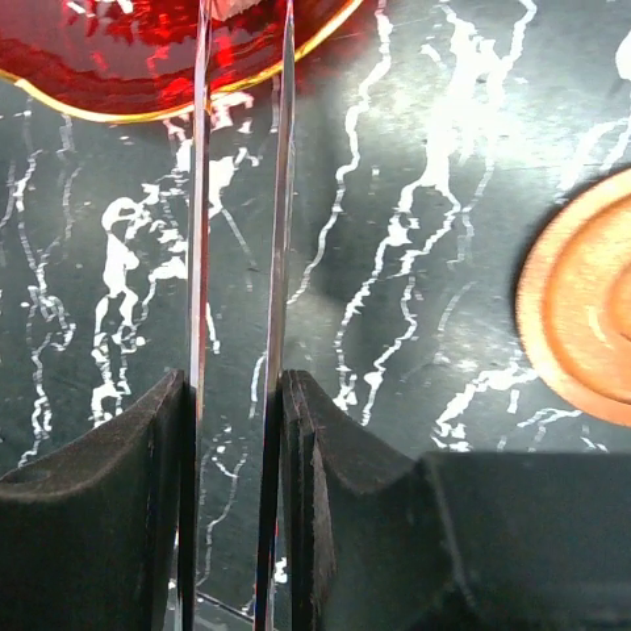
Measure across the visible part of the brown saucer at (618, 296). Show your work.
Actual span ≈ 9.7 cm
Edge pixels: (600, 183), (600, 418)
Span in pixels = 418 - 183 = 235 px
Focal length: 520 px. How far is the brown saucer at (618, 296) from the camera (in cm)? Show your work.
Depth = focal length · actual span / span in pixels = 520 · 9.7 / 235 = 21.5 cm
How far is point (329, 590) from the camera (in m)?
0.063
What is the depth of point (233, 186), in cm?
24.0
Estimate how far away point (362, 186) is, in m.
0.226
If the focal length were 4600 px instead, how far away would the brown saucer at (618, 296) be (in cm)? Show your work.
Depth = focal length · actual span / span in pixels = 4600 · 9.7 / 235 = 189.9 cm
